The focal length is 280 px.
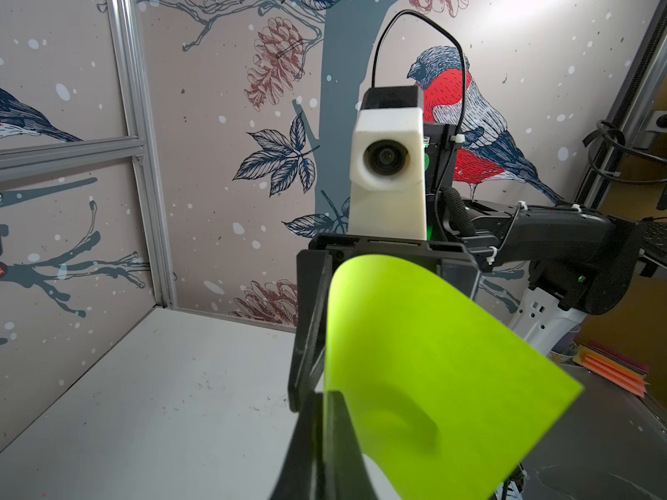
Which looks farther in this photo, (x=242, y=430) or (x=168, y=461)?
(x=242, y=430)

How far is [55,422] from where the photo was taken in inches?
19.45

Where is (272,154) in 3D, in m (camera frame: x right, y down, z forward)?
(-0.145, -0.211, 0.653)

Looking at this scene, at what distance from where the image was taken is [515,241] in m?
0.295

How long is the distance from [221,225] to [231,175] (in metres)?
0.133

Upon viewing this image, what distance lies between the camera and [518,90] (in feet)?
1.856

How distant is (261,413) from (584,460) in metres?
0.630

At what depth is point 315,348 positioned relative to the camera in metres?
0.138

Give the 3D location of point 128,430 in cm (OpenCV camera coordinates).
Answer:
(-36.6, 30.1, 49.9)

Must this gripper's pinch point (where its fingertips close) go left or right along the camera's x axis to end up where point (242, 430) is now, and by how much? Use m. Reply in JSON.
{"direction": "left", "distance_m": 0.167}

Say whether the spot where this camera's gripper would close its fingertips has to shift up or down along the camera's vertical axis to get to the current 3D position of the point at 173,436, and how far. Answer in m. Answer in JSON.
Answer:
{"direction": "down", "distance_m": 0.262}

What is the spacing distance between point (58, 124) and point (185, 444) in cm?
58.3

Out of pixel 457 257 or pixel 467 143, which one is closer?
pixel 457 257

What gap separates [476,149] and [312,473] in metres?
0.686

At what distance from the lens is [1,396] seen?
1.538ft

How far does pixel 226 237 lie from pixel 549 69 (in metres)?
0.796

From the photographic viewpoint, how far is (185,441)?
49.6 centimetres

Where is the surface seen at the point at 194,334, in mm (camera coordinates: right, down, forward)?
(-355, 202, 715)

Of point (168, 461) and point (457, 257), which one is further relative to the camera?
point (168, 461)

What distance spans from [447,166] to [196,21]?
0.612 meters

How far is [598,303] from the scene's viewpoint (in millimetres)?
365

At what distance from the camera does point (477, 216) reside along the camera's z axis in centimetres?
26.6

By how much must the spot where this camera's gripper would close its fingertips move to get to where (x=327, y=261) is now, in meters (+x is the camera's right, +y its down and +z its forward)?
(-0.002, -0.042, 0.067)

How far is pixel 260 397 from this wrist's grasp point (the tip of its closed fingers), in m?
0.564

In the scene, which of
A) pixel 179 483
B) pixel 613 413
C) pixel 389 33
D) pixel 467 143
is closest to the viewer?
pixel 179 483

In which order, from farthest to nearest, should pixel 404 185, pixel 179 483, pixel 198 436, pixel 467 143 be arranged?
pixel 467 143
pixel 198 436
pixel 179 483
pixel 404 185

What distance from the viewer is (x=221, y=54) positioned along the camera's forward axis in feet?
1.899
